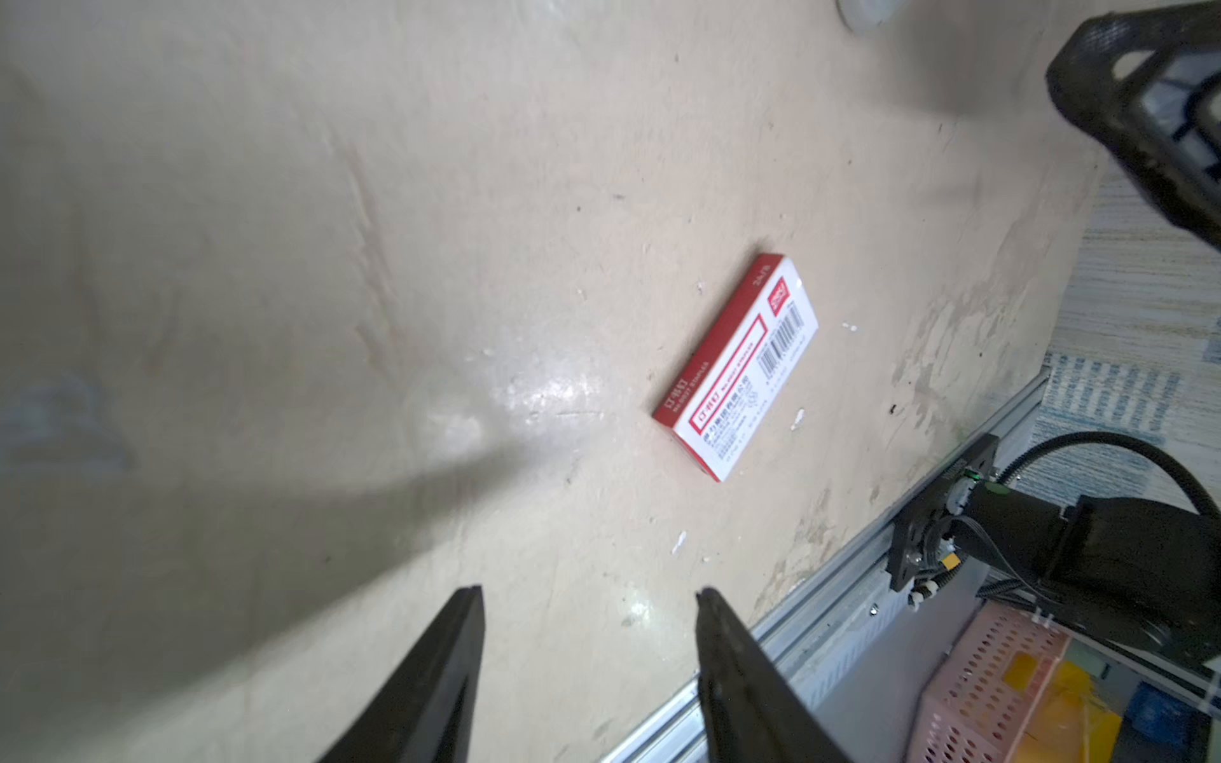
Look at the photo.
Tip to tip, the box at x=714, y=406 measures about 71 mm.
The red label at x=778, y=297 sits 149 mm from the camera.
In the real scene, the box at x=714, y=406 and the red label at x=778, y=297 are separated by 43 mm, point to point.
